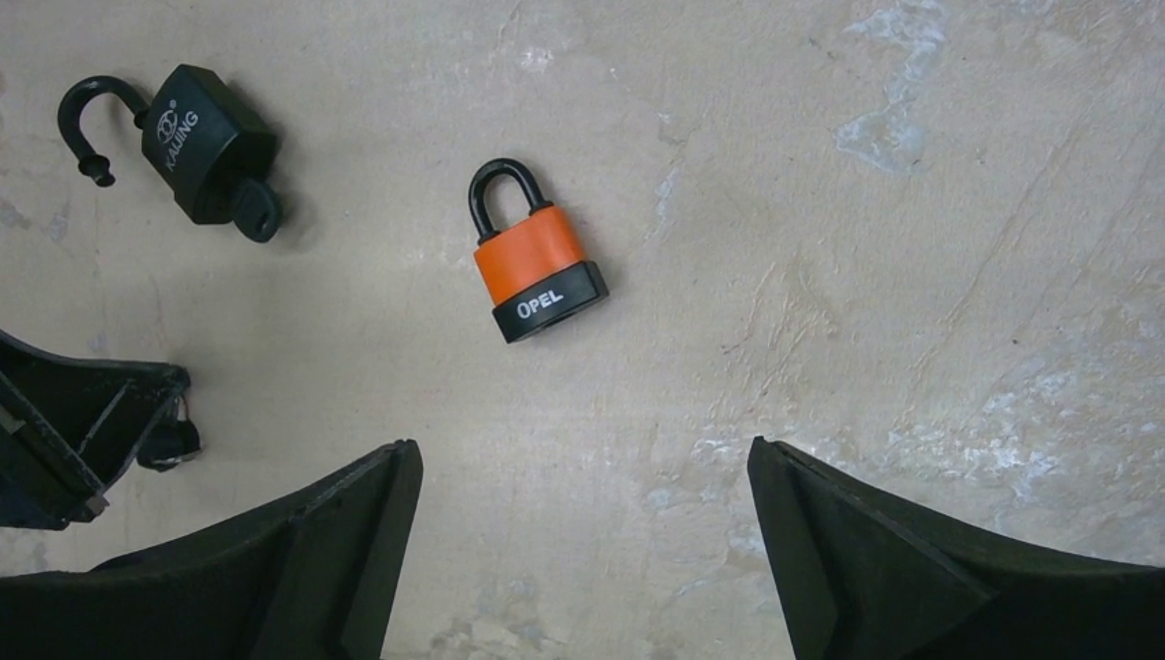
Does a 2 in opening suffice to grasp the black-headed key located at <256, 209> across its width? yes
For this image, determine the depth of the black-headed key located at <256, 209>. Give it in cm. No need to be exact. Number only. 27
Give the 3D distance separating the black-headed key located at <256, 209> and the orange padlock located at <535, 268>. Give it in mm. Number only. 139
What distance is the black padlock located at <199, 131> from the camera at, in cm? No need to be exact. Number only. 26
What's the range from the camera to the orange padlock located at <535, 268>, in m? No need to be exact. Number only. 0.24
